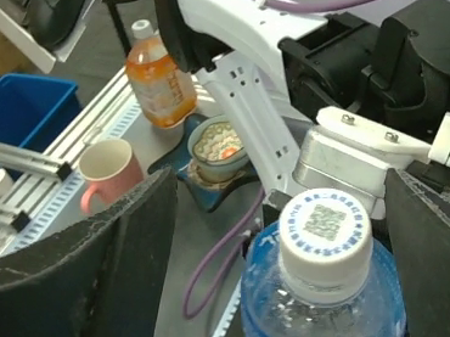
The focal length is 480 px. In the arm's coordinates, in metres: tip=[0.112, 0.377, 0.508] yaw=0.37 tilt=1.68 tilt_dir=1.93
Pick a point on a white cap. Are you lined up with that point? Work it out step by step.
White cap: at (324, 241)
Spot straight below the gripper: (284, 203)
Error right in the image ≈ 0.012 m
Error up in the image ≈ -0.015 m
Image right, in the arm's axes = (cos(yaw), sin(yaw)) = (cos(0.37), sin(0.37)) = (0.932, 0.362)
Image up, in the arm's axes = (-sin(yaw), cos(yaw)) = (-0.362, 0.932)
Move = error right · image right + error up · image up = 0.012 · (0.932, 0.362) + (-0.015) · (-0.362, 0.932) = (0.017, -0.010) m
New position = tip + move = (0.112, 0.377) + (0.017, -0.010) = (0.129, 0.367) m
Length of the move = √(0.017² + (-0.010)²) = 0.01972 m
Lined up (within 0.02 m)? 0.01972 < 0.02, so yes
